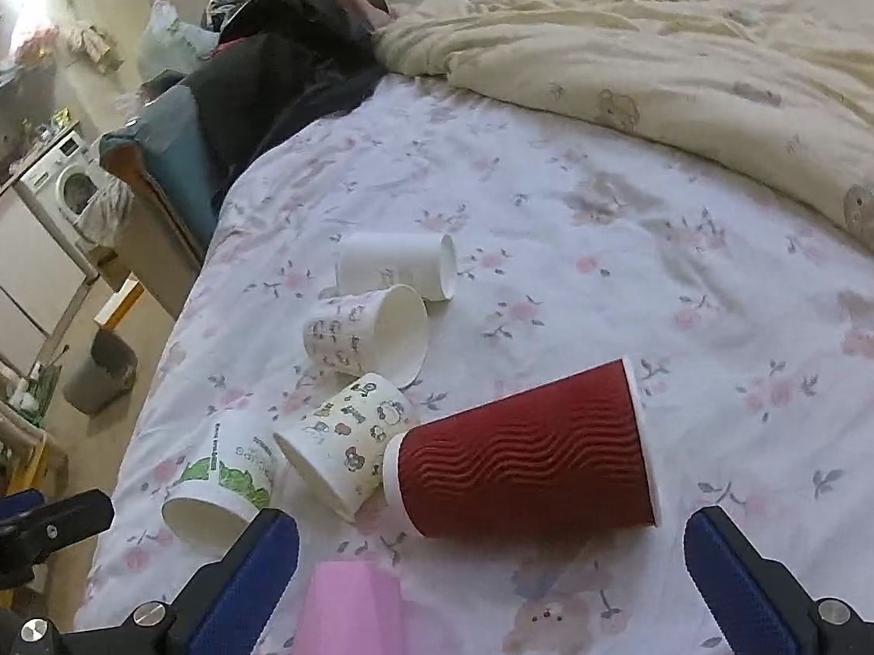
Operator: Determine the physical width of the red ribbed cup at (546, 462).
Robot: ~68 mm.
Operator: The cream quilt at (854, 95) — depth?
Robot: ~346 mm.
Operator: between the green-print cup at (226, 483) and the red ribbed cup at (546, 462) which is further from camera
Robot: The green-print cup.
